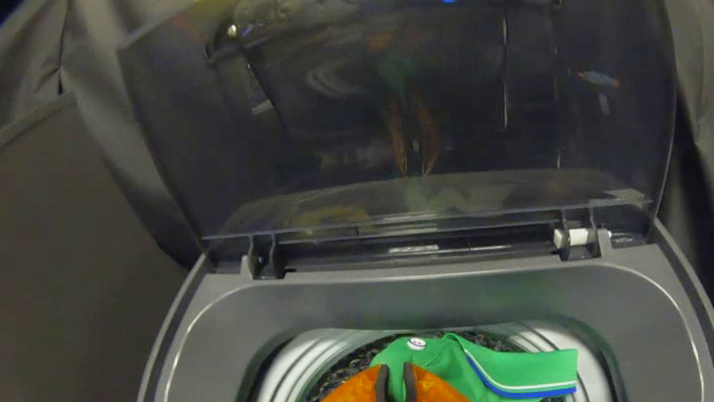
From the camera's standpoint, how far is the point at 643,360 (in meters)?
0.115

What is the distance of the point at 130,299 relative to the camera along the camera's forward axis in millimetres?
240

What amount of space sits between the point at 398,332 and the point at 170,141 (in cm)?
23.2

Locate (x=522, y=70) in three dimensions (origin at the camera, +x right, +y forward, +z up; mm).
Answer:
(82, 141, 82)

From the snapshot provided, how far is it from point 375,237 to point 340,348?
0.106 metres

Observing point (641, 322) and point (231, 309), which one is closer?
point (641, 322)

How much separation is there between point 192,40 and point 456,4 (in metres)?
0.156

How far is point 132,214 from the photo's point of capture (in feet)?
0.874

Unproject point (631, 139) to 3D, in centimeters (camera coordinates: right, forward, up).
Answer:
(16.2, 14.1, 5.1)

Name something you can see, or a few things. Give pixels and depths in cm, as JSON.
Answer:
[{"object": "lid", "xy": [396, 89], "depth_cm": 16.2}, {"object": "green shirt", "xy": [498, 375], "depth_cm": 13.0}, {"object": "washer drum", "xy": [276, 394], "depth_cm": 20.5}]

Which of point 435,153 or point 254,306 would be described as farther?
point 254,306

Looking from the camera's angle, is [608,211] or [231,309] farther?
[231,309]

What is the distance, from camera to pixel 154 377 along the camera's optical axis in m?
0.151

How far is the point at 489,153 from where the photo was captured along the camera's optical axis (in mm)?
170

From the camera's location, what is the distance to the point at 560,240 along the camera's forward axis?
0.171 meters

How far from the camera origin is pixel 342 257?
0.220 metres

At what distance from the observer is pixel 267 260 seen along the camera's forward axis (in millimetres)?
227

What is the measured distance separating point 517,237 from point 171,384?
253 millimetres
